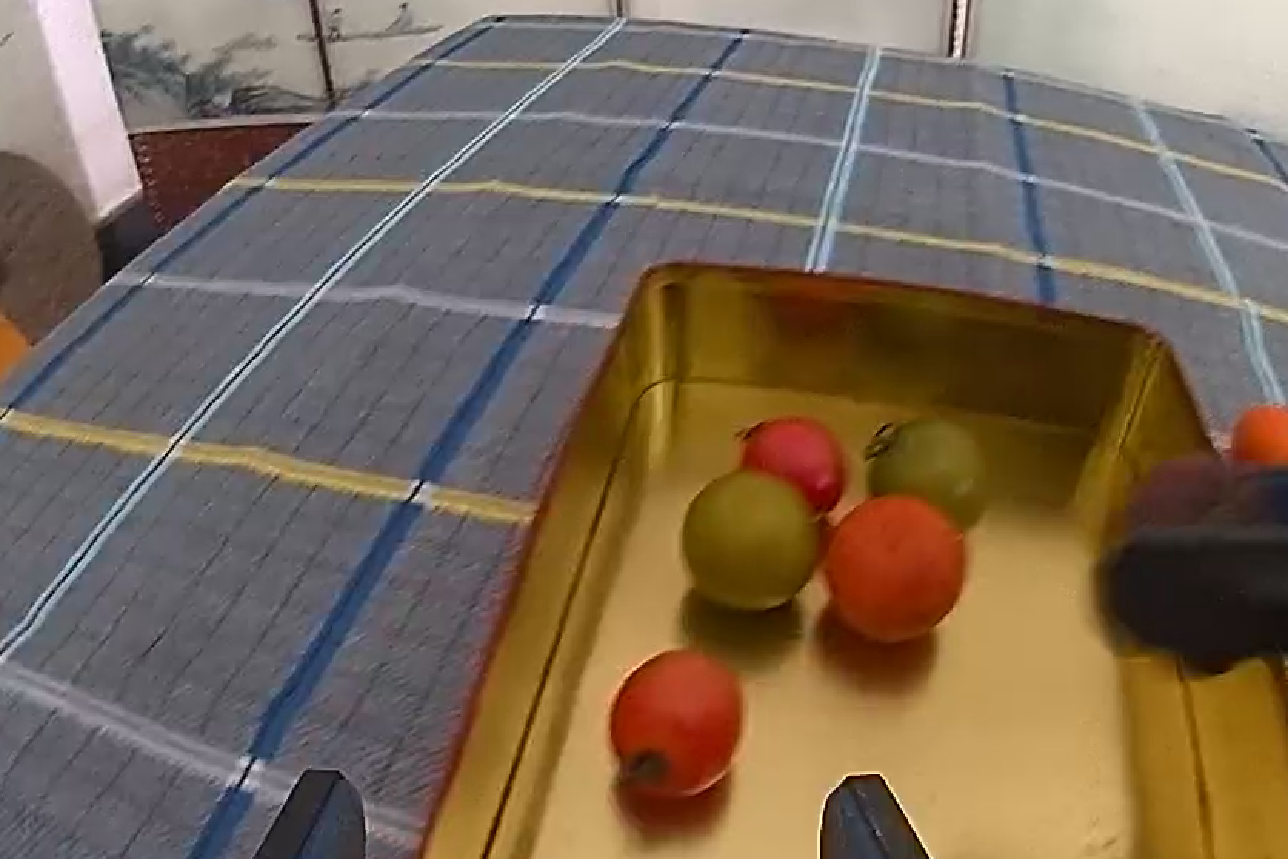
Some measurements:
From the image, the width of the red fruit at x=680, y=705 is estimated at 29 mm.
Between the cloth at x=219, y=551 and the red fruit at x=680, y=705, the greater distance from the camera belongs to the cloth.
